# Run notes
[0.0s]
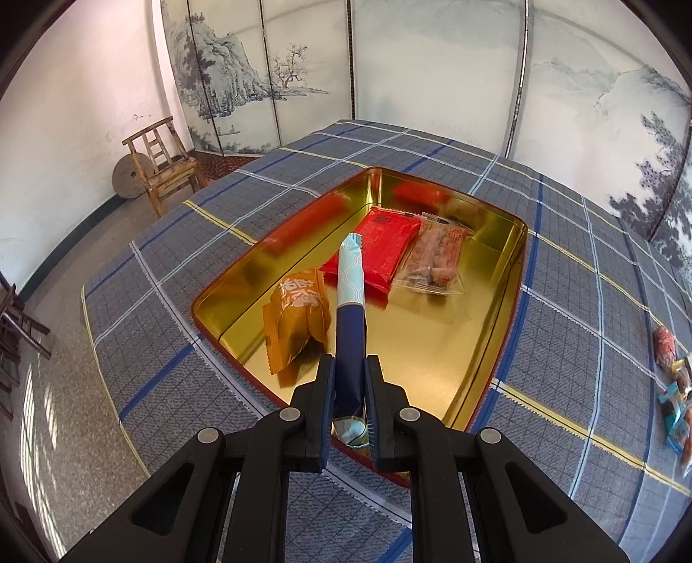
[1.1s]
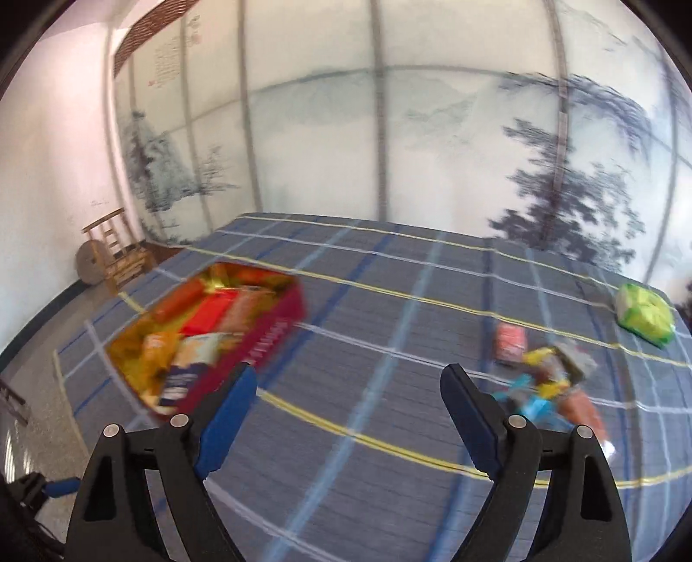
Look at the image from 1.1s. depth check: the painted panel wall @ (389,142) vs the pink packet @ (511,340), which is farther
the painted panel wall
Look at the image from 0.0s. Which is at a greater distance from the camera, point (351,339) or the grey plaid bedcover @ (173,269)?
the grey plaid bedcover @ (173,269)
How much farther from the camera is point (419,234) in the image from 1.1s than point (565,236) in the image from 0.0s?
0.289 m
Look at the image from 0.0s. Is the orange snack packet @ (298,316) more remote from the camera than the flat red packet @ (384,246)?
no
